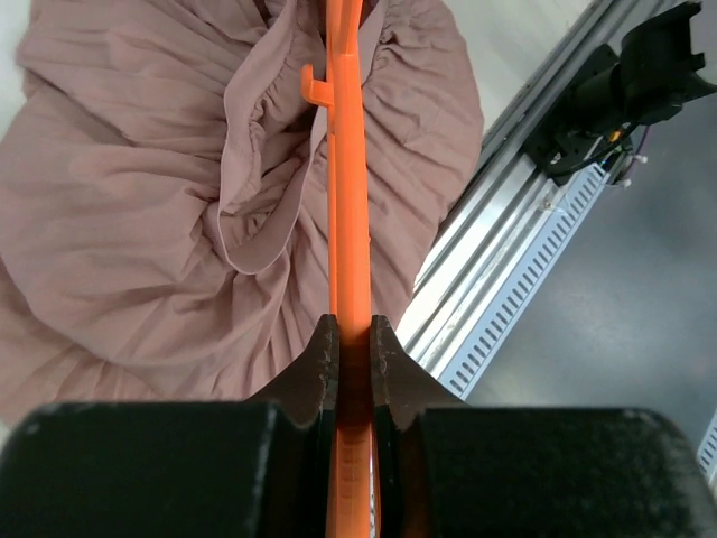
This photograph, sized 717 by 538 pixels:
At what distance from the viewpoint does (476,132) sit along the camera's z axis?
17.62 inches

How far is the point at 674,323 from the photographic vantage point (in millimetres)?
565

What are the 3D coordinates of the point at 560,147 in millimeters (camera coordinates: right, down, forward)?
(236, -141, 503)

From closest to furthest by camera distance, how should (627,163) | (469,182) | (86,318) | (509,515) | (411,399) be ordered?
(509,515) < (411,399) < (86,318) < (469,182) < (627,163)

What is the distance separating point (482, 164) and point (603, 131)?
155 millimetres

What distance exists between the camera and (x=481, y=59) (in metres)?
0.49

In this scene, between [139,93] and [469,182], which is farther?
[469,182]

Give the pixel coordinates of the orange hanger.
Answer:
(350, 202)

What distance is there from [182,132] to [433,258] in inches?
10.37

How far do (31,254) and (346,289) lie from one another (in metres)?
0.32

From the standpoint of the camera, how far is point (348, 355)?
0.10 meters

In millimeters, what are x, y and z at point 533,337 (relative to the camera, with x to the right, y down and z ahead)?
(198, 78, 487)

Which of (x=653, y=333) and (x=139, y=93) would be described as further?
(x=653, y=333)

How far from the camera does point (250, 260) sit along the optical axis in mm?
347

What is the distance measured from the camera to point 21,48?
0.33 meters

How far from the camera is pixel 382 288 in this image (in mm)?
395

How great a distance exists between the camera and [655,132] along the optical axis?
585 millimetres

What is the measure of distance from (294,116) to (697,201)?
0.59 m
